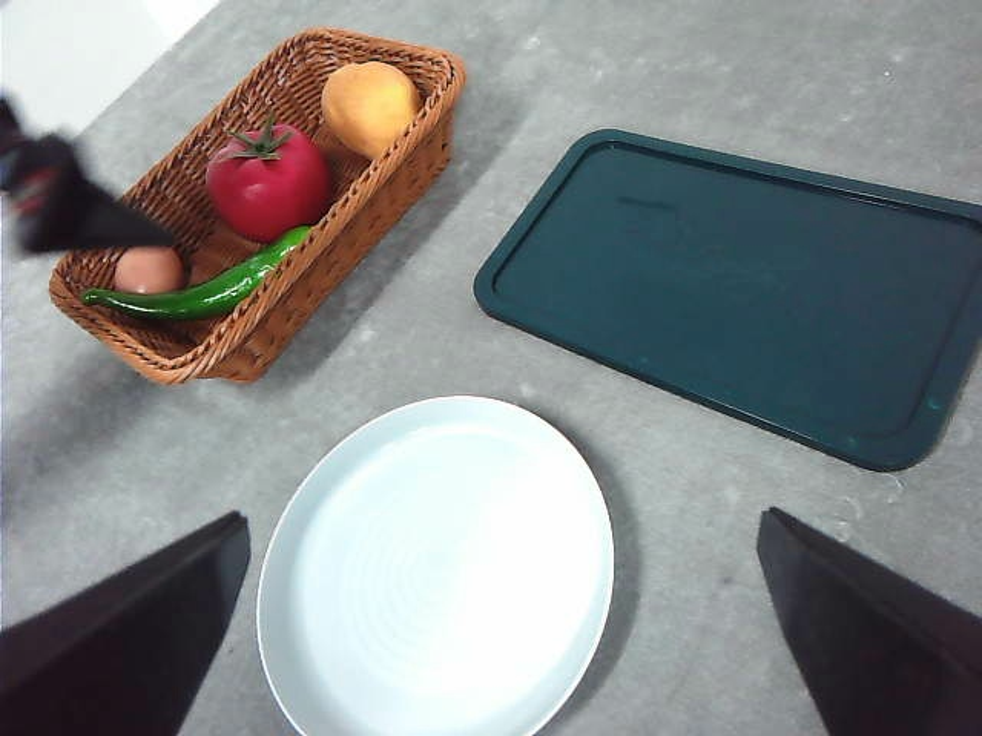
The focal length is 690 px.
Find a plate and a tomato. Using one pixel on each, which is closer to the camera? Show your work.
Plate: at (438, 575), depth ≈ 35.0 cm
Tomato: at (267, 183), depth ≈ 45.8 cm
Comparison: 35.0 < 45.8
Closer to the camera: plate
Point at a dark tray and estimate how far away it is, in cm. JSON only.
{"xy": [806, 302], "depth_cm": 36.9}
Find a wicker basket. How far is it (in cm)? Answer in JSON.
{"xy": [233, 345], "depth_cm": 40.3}
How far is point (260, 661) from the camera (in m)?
0.359
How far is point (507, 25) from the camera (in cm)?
59.0
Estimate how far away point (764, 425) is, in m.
0.343
